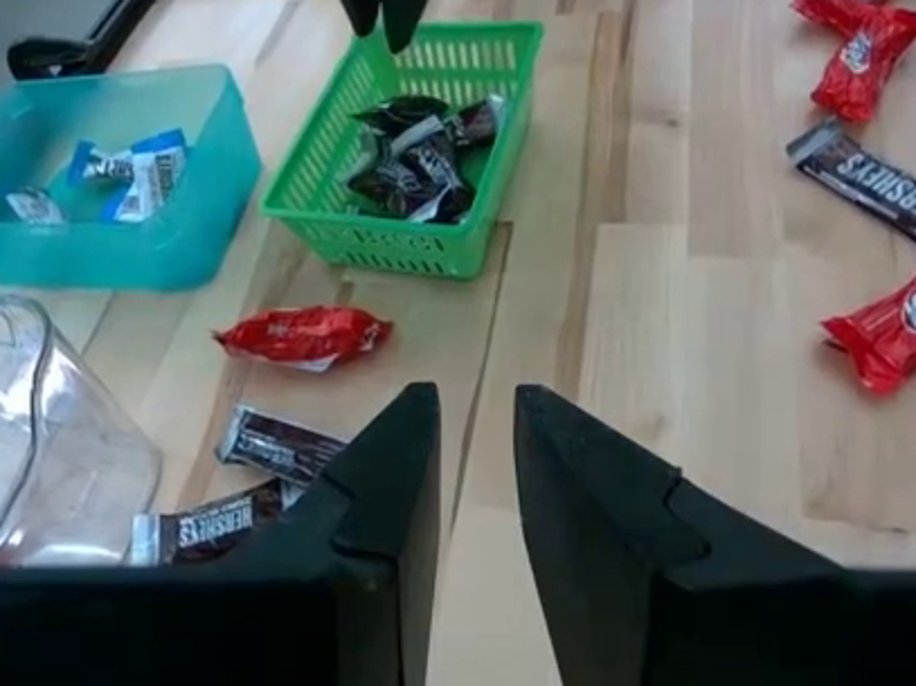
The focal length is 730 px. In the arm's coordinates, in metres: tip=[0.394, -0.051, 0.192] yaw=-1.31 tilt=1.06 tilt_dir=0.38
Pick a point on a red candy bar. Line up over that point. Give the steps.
Red candy bar: pixel (892, 336)
Going straight down, the gripper lands: below the image
Offset right in the image ≈ 0.150 m
Offset up in the image ≈ 0.117 m
Image right, in the arm's axes = (cos(yaw), sin(yaw)) = (cos(-1.31), sin(-1.31)) = (0.258, -0.966)
Image up, in the arm's axes = (-sin(yaw), cos(yaw)) = (0.966, 0.258)
Move = offset right × image right + offset up × image up = 0.150 × (0.258, -0.966) + 0.117 × (0.966, 0.258) = (0.152, -0.115) m
Target = tip + move = (0.394, -0.051) + (0.152, -0.115) = (0.546, -0.166) m
Length of the move = √(0.152² + (-0.115)²) = 0.191 m
Lined up to begin with (within 0.02 m)? 0.191 ≥ 0.02, so no
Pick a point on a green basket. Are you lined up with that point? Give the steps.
Green basket: pixel (467, 59)
Going straight down, the gripper lands: below the image
Offset right in the image ≈ -0.008 m
Offset up in the image ≈ 0.319 m
Image right, in the arm's axes = (cos(yaw), sin(yaw)) = (cos(-1.31), sin(-1.31)) = (0.258, -0.966)
Image up, in the arm's axes = (-sin(yaw), cos(yaw)) = (0.966, 0.258)
Move = offset right × image right + offset up × image up = -0.008 × (0.258, -0.966) + 0.319 × (0.966, 0.258) = (0.306, 0.090) m
Target = tip + move = (0.394, -0.051) + (0.306, 0.090) = (0.700, 0.039) m
Length of the move = √(0.306² + 0.090²) = 0.319 m
Lined up (within 0.02 m)? 0.319 ≥ 0.02, so no
